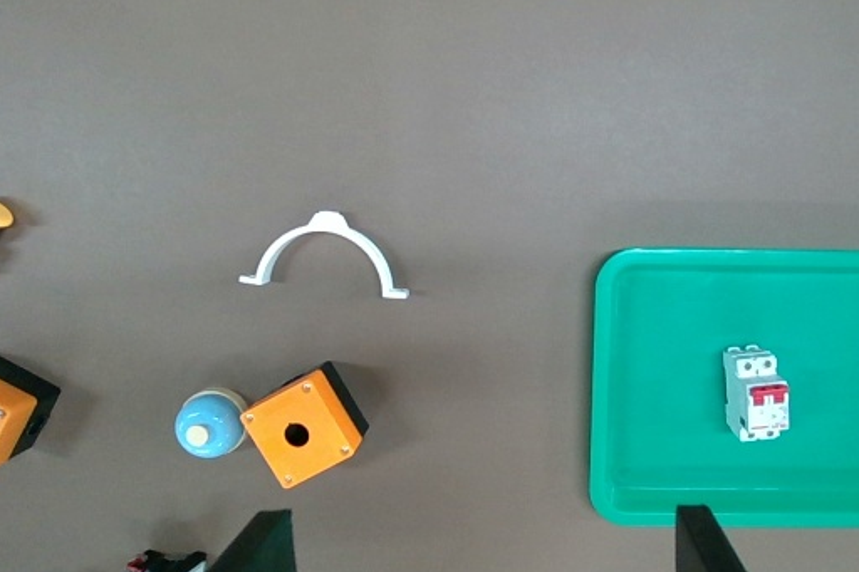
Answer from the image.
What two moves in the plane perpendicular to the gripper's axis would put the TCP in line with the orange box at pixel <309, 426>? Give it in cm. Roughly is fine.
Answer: 17 to the left / 11 down
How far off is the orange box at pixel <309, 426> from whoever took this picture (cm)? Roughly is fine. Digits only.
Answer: 56
